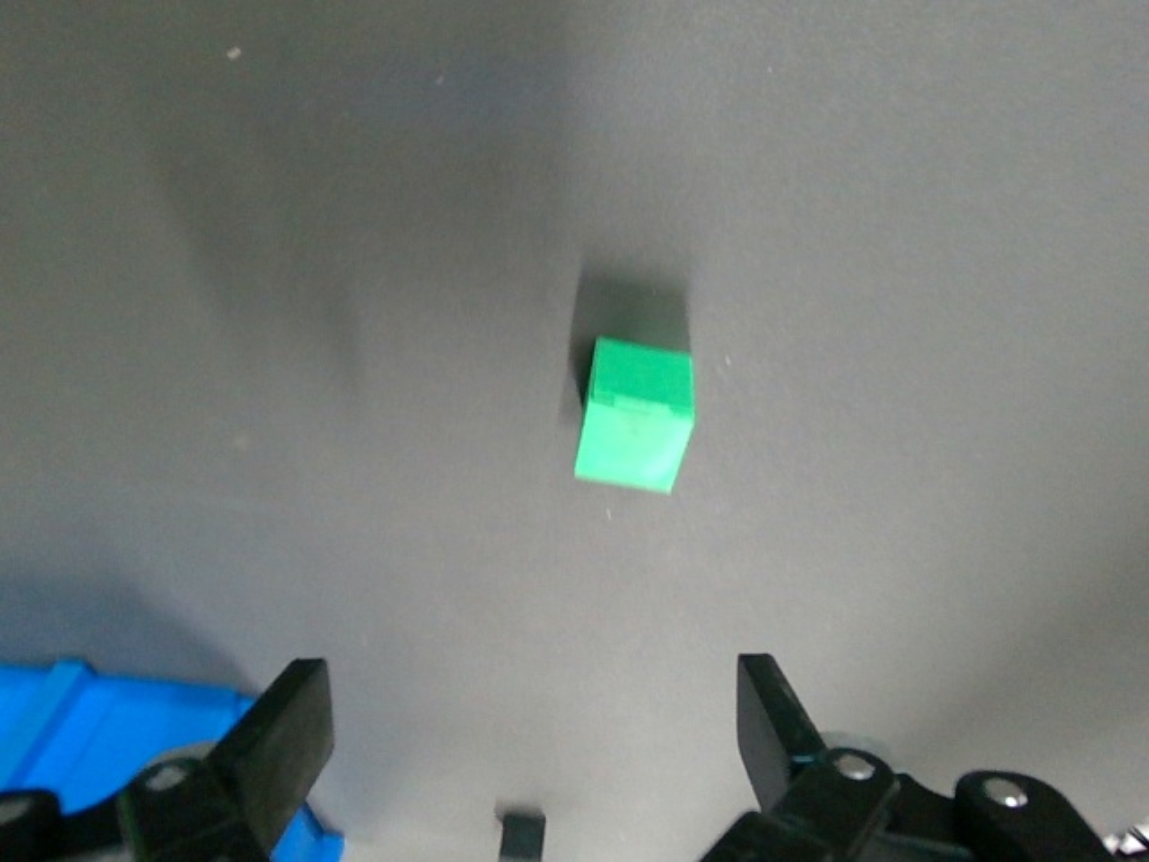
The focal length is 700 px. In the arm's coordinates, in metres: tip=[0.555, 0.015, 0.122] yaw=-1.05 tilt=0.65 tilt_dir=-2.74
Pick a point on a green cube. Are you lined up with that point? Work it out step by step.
Green cube: pixel (640, 394)
Spot straight below the gripper: (579, 377)
Offset right in the picture ≈ 0.022 m
Offset up in the picture ≈ 0.014 m, after correcting for the viewing angle (in raw pixels, the point is below the landing spot)
Picture right, in the arm's axes = (cos(yaw), sin(yaw)) = (cos(-1.05), sin(-1.05)) = (0.498, -0.867)
Picture up, in the arm's axes = (-sin(yaw), cos(yaw)) = (0.867, 0.498)
Move = offset right × picture right + offset up × picture up = 0.022 × (0.498, -0.867) + 0.014 × (0.867, 0.498) = (0.023, -0.012) m
Target = tip + move = (0.555, 0.015) + (0.023, -0.012) = (0.578, 0.003) m
Distance to move = √(0.023² + (-0.012)²) = 0.026 m
Lined up (within 0.02 m)? 0.026 ≥ 0.02, so no
